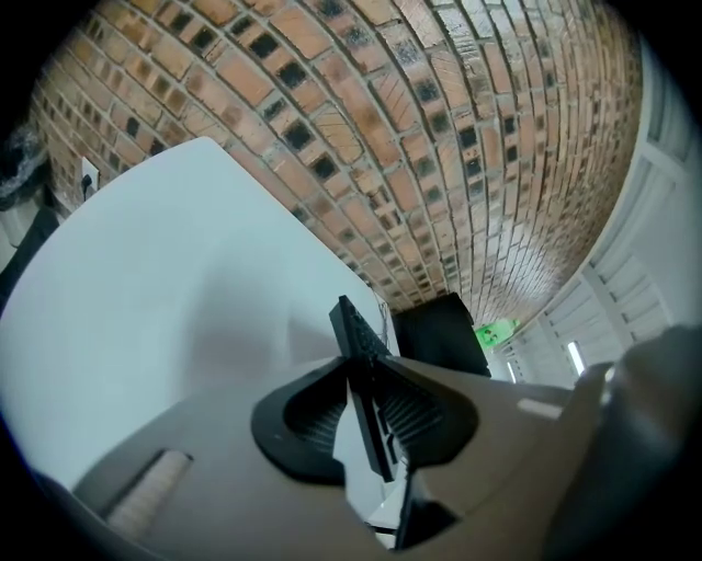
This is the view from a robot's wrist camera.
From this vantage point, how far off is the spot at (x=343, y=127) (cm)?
22.7 centimetres

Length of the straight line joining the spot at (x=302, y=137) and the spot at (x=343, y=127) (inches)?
2.9 inches

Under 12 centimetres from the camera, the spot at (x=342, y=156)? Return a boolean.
False

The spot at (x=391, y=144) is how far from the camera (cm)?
25.5 centimetres

